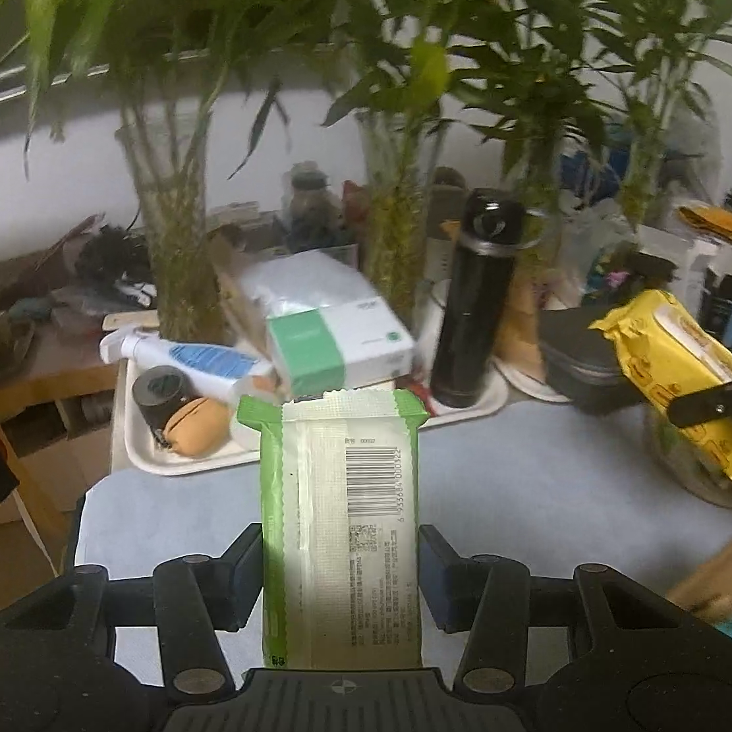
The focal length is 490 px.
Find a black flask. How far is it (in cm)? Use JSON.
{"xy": [491, 226], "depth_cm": 40.3}
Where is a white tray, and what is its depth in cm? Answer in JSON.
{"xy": [147, 455], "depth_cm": 45.1}
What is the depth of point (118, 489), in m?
0.432
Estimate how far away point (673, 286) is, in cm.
59.7
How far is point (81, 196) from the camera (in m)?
0.841
